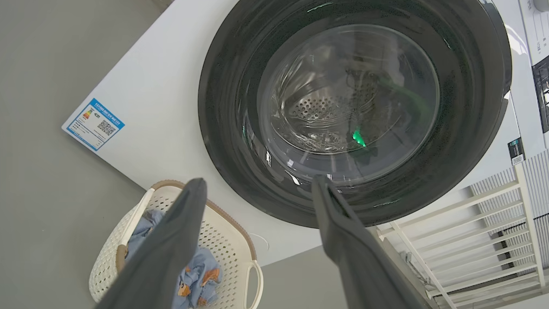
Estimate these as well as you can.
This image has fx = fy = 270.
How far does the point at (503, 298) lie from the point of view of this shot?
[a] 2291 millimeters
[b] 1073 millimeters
a

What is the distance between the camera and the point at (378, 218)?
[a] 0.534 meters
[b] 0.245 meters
a

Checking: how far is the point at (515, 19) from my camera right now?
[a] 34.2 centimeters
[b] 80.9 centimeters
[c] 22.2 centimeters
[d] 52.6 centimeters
a

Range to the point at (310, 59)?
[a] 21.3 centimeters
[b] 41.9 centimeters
b

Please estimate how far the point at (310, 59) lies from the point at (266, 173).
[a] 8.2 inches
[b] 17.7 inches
a

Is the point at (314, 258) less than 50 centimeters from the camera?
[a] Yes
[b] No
b

